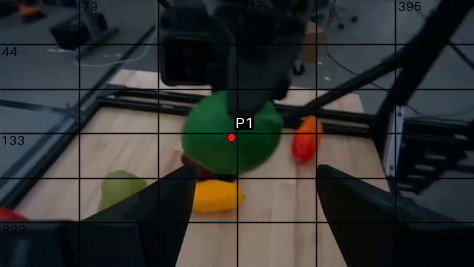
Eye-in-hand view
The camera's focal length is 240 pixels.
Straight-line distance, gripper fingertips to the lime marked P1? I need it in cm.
About 3.0 cm.
